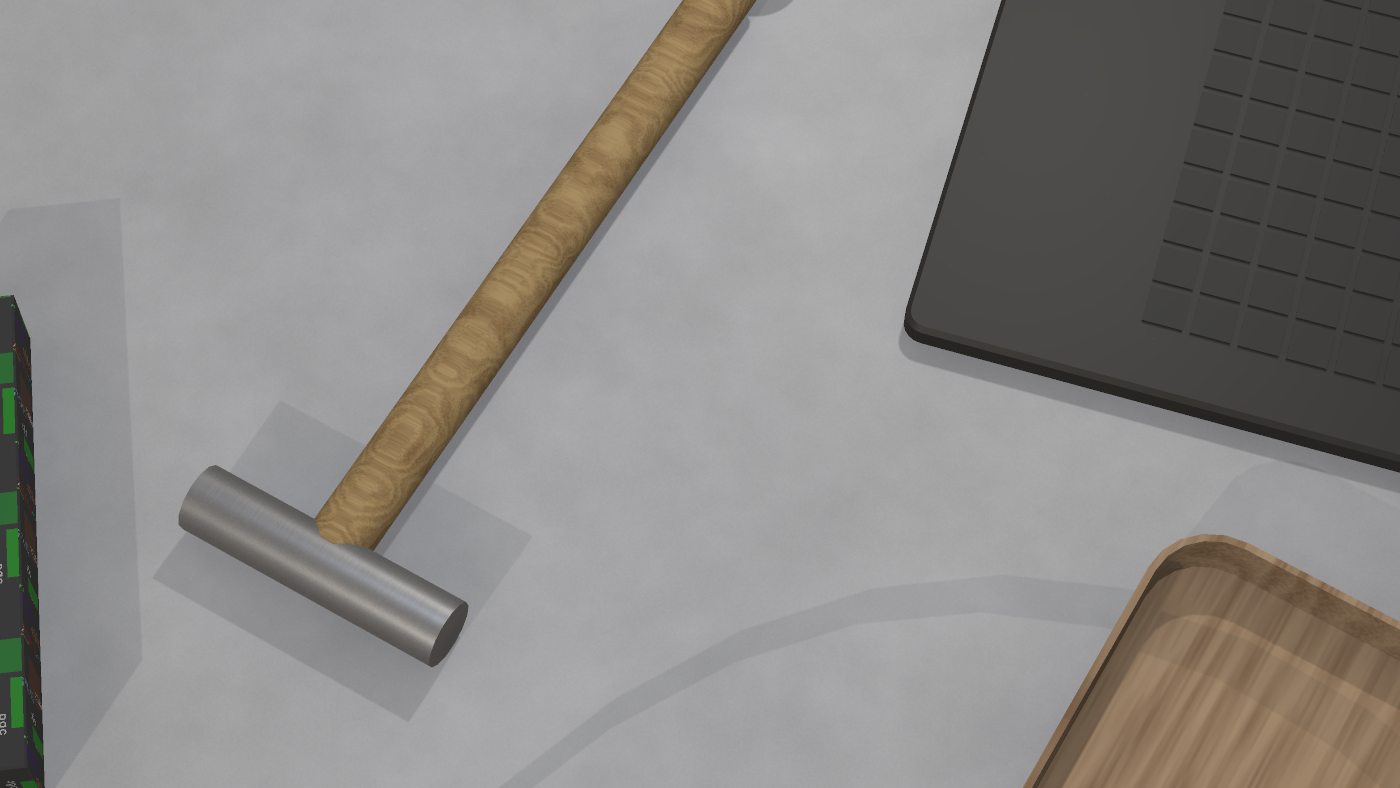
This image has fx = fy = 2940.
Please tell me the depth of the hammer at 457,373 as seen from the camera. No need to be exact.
Close to 1110 mm.
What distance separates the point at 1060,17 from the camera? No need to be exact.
1207 mm from the camera.
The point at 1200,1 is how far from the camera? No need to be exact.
That's 1212 mm.
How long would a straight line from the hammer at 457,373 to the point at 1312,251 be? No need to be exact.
339 mm or so.
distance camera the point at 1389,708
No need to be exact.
Its depth is about 1077 mm.
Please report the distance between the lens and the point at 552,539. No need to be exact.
Looks like 1106 mm.
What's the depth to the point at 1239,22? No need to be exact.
1206 mm from the camera.
